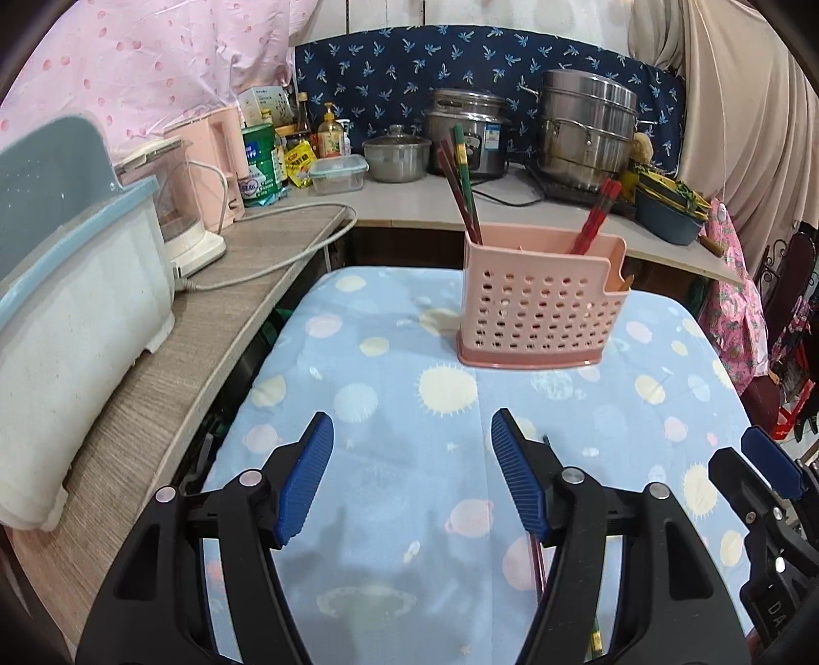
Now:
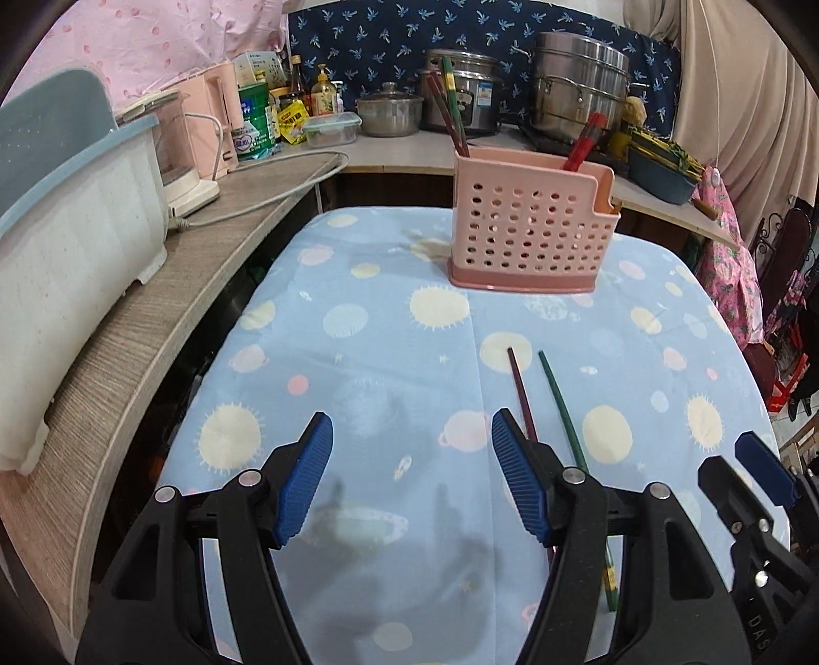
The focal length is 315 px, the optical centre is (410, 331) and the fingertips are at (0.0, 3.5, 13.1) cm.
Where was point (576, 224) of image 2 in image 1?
[585, 304]
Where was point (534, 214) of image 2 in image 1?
[544, 298]
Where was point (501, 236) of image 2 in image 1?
[511, 320]
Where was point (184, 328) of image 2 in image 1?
[197, 413]
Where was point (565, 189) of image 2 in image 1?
[577, 273]
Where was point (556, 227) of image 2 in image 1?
[565, 310]
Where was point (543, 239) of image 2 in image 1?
[553, 321]
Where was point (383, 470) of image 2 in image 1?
[393, 553]
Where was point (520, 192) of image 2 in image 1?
[531, 279]
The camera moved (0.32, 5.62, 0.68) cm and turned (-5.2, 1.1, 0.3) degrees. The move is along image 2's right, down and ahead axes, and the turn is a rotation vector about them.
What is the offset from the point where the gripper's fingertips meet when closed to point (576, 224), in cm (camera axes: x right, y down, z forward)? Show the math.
Same point in image 1: (585, 304)
Lens distortion: too large to triangulate
Depth ~ 27.7 cm
Right of the camera ~ 16.9 cm
Down from the camera ~ -11.0 cm
Offset = (right, down, depth) - fingertips = (16.9, -11.0, 27.7) - (0.0, 3.5, 13.1) = (16.9, -14.5, 14.6) cm
If I closed now, would that point be between the fingertips? no
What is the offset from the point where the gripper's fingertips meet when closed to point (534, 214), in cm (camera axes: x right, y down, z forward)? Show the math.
Same point in image 1: (544, 298)
Lens distortion: too large to triangulate
Depth ~ 27.4 cm
Right of the camera ~ 12.0 cm
Down from the camera ~ -11.4 cm
Offset = (right, down, depth) - fingertips = (12.0, -11.4, 27.4) - (0.0, 3.5, 13.1) = (12.0, -14.9, 14.3) cm
If I closed now, would that point be between the fingertips? no
